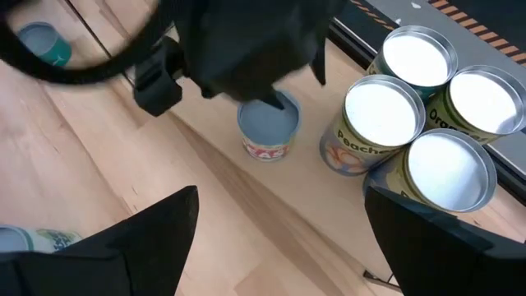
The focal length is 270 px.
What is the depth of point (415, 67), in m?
0.248
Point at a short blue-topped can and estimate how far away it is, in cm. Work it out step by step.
Location: (267, 127)
Endpoints: (243, 136), (301, 117)
Span in pixels = √((301 − 243)² + (136 − 117)²) = 61 px
Real span ≈ 6.2 cm
Distance from the camera = focal length × real span / span in pixels = 270 × 6.2 / 61 = 27.4 cm
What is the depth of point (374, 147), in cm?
22.8
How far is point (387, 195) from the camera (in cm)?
9.4
